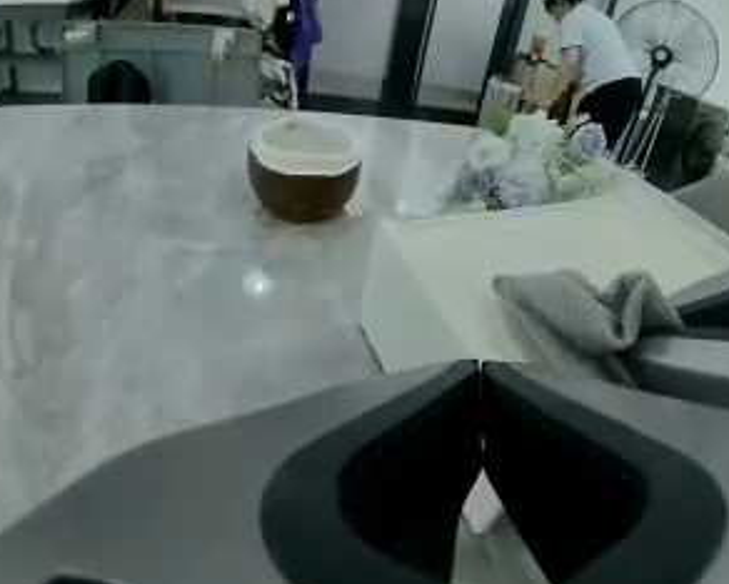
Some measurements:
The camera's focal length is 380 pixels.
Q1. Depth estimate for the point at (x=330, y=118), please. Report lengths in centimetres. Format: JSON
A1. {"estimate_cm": 55.5}

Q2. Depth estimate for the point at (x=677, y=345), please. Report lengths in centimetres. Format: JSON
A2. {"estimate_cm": 11.0}

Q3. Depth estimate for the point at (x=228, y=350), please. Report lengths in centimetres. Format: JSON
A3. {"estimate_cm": 23.6}

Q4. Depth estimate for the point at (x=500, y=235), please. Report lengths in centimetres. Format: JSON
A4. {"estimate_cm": 21.8}

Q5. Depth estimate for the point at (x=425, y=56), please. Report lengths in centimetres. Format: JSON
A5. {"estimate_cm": 240.3}

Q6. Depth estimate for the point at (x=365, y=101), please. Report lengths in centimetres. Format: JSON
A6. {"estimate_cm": 260.7}

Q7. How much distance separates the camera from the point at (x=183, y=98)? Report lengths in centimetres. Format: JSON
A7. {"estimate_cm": 180.4}

